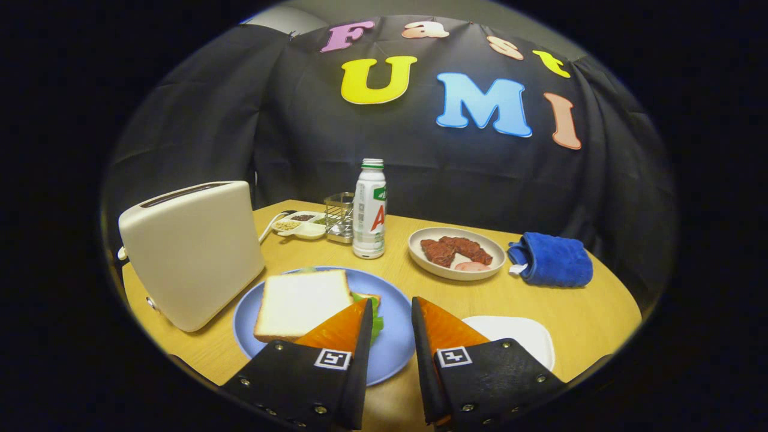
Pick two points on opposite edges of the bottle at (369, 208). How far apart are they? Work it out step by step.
Real span ~ 5.9 cm
Edge pixels: (353, 208), (386, 209)
Span in pixels = sqrt((386 - 353)**2 + (209 - 208)**2) = 33 px
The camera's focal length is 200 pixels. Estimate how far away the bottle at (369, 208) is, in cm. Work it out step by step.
Depth = focal length * real span / span in pixels = 200 * 5.9 / 33 = 35.8 cm
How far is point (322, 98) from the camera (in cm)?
61.8
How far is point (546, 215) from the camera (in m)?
0.59
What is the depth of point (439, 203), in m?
0.67
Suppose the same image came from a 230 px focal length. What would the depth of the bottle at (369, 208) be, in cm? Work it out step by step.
Depth = focal length * real span / span in pixels = 230 * 5.9 / 33 = 41.1 cm
